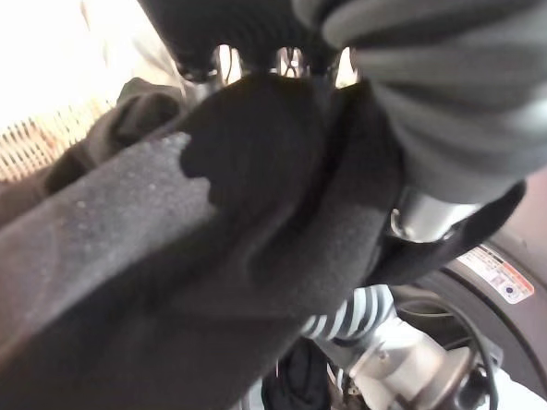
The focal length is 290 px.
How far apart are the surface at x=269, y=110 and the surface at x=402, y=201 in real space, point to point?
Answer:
4.3 centimetres
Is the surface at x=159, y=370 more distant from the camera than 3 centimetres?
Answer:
yes
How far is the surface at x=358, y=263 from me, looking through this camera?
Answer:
7.2 centimetres
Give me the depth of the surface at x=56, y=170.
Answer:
11.6 centimetres
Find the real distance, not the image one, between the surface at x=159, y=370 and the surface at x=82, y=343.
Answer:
1.7 centimetres
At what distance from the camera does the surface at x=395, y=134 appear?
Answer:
6.6 centimetres
